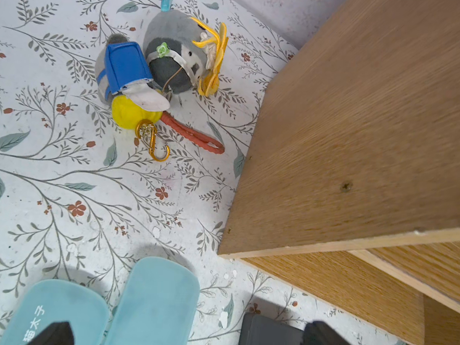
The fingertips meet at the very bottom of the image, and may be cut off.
The side-to-side move that centers the gripper on the small plush keychain toy seen at (x=163, y=63) is 3.3 cm left.
Measured left/right from the fingertips, the blue cases seen at (x=148, y=321) sit 4.2 cm left.
The camera sees the blue cases seen at (x=148, y=321) at a depth of 23.3 cm.
